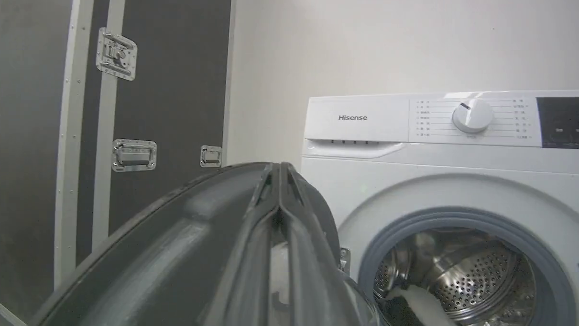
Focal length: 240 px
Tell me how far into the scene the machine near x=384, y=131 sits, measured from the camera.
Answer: Approx. 44.0 cm.
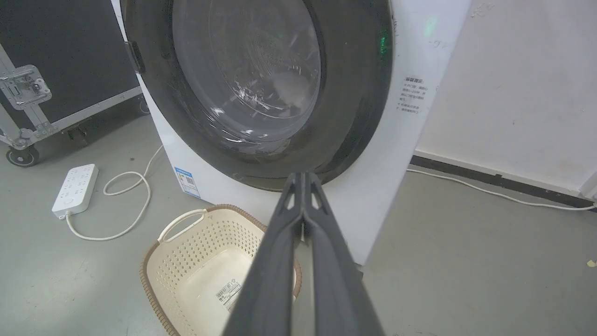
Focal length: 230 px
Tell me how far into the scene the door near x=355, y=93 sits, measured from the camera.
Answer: Approx. 28.7 cm.
